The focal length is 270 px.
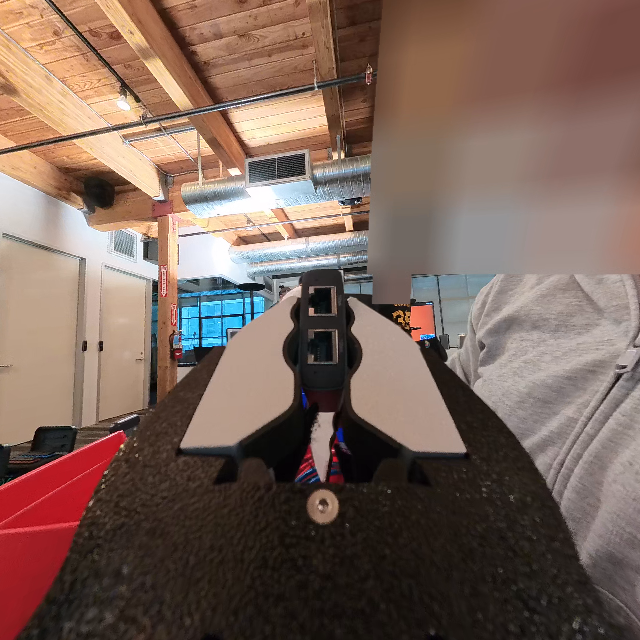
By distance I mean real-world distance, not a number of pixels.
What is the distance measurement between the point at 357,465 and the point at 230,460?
214mm

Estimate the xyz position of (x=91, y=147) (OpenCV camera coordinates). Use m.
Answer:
(-2.340, -1.763, 2.750)

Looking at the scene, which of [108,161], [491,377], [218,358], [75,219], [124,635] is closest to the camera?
[124,635]

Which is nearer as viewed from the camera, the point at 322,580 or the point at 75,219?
the point at 322,580

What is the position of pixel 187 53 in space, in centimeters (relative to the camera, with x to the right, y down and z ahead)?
(-112.4, -225.7, 227.7)

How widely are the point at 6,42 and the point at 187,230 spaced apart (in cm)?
290.6

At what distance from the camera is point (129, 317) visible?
459.9 centimetres

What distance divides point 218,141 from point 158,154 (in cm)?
120.4

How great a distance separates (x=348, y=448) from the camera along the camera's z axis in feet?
0.258

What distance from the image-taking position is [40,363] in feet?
10.922

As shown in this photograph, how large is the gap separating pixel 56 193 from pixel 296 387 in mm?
5109

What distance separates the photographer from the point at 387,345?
0.095 meters

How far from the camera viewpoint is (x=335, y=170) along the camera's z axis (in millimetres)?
2728

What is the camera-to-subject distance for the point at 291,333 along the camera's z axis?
0.100 metres

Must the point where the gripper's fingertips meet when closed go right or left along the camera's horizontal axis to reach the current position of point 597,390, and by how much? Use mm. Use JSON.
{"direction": "right", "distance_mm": 181}

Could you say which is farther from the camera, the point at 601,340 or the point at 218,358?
the point at 601,340

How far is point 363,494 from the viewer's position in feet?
0.168

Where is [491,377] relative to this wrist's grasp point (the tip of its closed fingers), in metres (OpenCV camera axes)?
(0.168, 0.066, 0.119)

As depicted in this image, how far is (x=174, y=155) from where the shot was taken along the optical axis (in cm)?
339.1

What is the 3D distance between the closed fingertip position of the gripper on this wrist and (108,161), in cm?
401.3

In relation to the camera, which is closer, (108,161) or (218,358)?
(218,358)

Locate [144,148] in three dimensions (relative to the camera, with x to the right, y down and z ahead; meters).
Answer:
(-2.125, -2.080, 3.257)

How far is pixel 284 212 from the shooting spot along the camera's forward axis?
15.946ft

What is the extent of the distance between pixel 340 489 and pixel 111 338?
534.6 cm

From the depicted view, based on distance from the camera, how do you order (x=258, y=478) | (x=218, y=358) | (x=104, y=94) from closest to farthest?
(x=258, y=478) → (x=218, y=358) → (x=104, y=94)

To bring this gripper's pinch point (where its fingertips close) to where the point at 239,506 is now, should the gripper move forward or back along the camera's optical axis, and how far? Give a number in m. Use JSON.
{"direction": "back", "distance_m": 0.095}

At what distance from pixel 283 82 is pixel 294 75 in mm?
131
